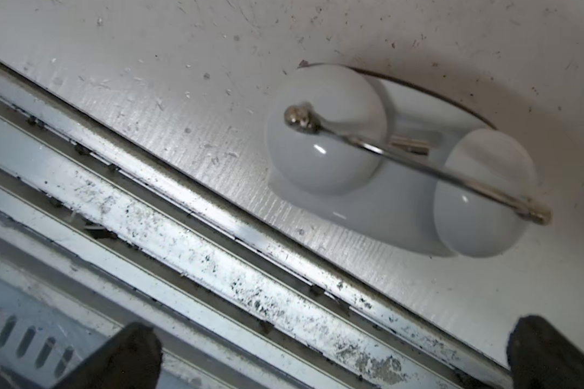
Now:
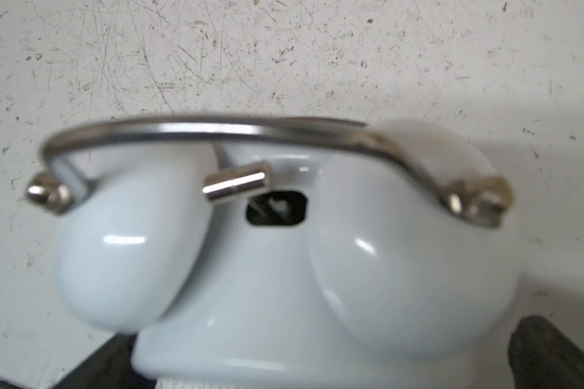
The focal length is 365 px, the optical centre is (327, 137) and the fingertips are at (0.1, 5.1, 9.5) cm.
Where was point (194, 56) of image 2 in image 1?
out of view
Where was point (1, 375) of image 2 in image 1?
[81, 107]
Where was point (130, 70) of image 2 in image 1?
out of view
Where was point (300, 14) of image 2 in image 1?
out of view
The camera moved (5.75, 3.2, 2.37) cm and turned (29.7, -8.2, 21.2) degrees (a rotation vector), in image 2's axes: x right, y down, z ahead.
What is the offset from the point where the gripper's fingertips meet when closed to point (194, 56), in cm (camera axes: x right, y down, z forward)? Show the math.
Same point in image 1: out of view, so can't triangulate
Depth: about 20.9 cm
Right of the camera: about -7.7 cm
Down from the camera: about -4.3 cm
Offset = (right, down, depth) - fingertips = (-7.7, -4.3, 20.9) - (0.1, 5.1, 9.5) = (-7.8, -9.4, 11.4) cm
Is that point where the fingertips would close? no
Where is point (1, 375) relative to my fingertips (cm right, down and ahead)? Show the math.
Same point in image 1: (81, 107)
Lens distortion: small
With the camera's turn undone = (81, 107) rotated by (-29.7, 8.2, -21.2) degrees = (161, 391)
Disparity in x = 161 - 1 = 160 px
Pixels from centre = 161 - 327 = -166 px
Depth = (focal length * move right - pixels from centre * move ahead) / disparity = (365 * 5.75 - (-166) * 2.37) / 160 = (2098.75 - (-393.42)) / 160 = 2492.17 / 160 = 15.6 cm
Right of the camera: about -14.0 cm
Down from the camera: about 9.5 cm
Offset = (right, down, depth) - fingertips = (-14.0, 9.5, 15.6) - (0.1, 5.1, 9.5) = (-14.1, 4.4, 6.1) cm
Is that point where the fingertips would close? no
